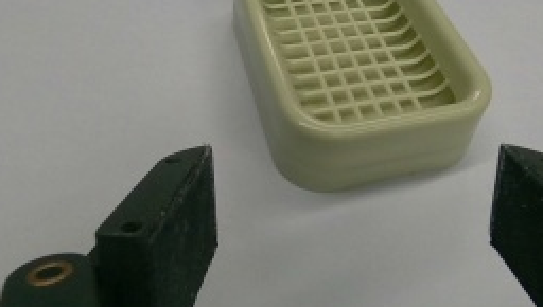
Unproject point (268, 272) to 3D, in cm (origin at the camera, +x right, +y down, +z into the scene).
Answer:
(-0.1, 4.1, 15.9)

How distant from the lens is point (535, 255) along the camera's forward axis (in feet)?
0.274

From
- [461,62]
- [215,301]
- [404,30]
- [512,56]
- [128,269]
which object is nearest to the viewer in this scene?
[128,269]

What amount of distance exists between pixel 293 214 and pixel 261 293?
0.104 feet

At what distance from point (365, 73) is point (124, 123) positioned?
0.343ft

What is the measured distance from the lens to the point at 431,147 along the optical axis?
17.2 centimetres

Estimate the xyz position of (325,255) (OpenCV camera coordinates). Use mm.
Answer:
(20, 36, 163)

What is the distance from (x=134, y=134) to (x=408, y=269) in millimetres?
120

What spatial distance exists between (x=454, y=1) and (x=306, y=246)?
0.177 m

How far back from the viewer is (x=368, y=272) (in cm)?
15.9

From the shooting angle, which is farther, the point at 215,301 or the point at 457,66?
the point at 457,66

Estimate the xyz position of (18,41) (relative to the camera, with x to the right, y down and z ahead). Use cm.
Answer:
(-11.8, -5.3, 22.5)

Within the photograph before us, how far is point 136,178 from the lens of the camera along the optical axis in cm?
18.1

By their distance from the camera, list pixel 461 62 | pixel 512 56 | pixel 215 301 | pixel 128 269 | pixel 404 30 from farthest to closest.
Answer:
pixel 512 56
pixel 404 30
pixel 461 62
pixel 215 301
pixel 128 269

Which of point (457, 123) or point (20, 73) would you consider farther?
point (20, 73)

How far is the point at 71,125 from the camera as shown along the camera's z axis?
0.641ft

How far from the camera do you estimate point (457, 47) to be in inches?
7.24

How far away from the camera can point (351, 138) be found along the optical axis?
0.515 feet

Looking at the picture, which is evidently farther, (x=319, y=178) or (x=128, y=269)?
(x=319, y=178)

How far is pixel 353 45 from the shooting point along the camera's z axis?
0.210m

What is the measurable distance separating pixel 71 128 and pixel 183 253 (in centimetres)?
13.3

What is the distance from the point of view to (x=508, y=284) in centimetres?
15.7

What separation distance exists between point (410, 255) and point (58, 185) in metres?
0.133
